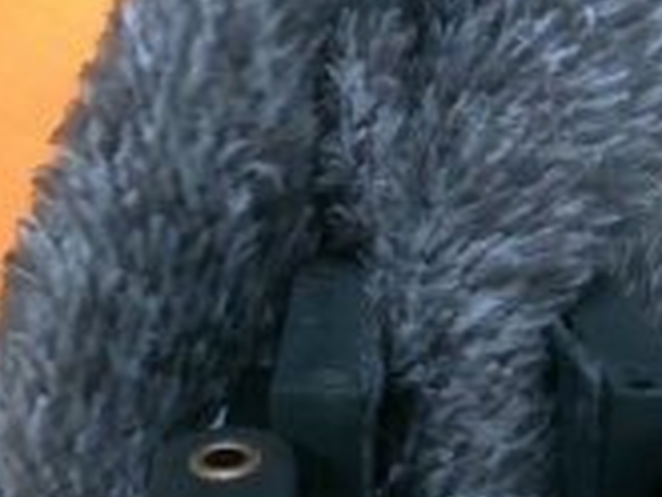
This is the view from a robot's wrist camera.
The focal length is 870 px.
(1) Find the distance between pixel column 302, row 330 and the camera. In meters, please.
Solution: 0.083 meters from the camera.
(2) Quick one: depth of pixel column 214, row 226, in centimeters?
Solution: Looks like 9.2 centimeters.
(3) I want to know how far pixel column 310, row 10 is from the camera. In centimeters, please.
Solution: It's about 9.2 centimeters away.
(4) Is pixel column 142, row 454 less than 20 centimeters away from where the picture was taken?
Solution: Yep.
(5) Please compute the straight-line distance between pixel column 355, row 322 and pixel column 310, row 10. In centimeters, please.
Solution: Looks like 3.3 centimeters.
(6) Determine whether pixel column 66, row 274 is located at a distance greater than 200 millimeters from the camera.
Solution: Nope.
